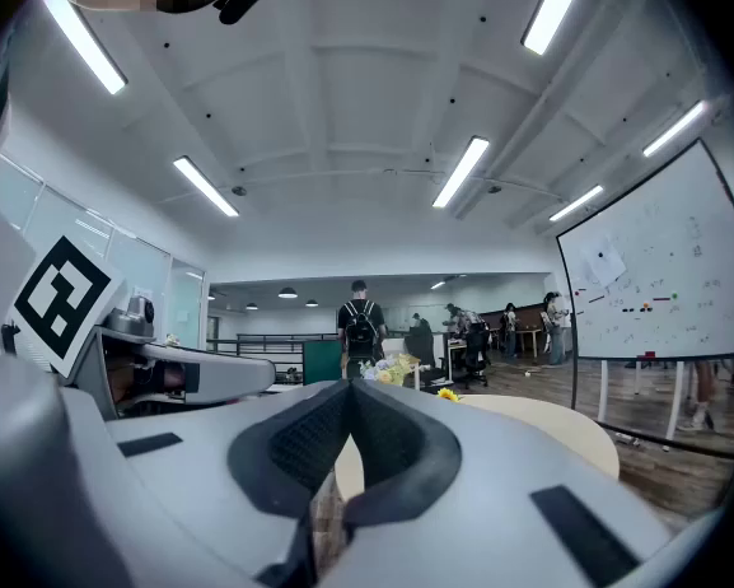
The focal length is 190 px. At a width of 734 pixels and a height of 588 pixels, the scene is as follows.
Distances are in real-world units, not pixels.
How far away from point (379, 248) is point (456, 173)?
73.24 inches

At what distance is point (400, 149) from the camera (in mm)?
2302

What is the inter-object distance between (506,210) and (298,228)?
13.875 ft

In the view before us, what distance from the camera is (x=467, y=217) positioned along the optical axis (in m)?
3.668

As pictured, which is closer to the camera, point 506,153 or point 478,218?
point 506,153

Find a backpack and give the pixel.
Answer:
(360,326)

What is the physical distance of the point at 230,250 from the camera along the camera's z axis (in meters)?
3.167

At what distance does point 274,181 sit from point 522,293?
20.535ft

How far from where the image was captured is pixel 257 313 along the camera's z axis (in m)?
4.621

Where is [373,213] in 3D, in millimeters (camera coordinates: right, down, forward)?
(131, -1551, 3507)

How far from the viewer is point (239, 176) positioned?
7.994ft

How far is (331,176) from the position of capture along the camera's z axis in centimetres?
282.3

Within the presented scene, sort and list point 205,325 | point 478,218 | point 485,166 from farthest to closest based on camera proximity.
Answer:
1. point 478,218
2. point 205,325
3. point 485,166

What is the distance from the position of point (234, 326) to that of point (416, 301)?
5.051m

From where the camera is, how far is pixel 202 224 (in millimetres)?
3127

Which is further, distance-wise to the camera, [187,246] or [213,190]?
[187,246]

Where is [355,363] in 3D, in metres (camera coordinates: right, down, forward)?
(-0.102, 0.641, 1.723)

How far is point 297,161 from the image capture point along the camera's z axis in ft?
7.737
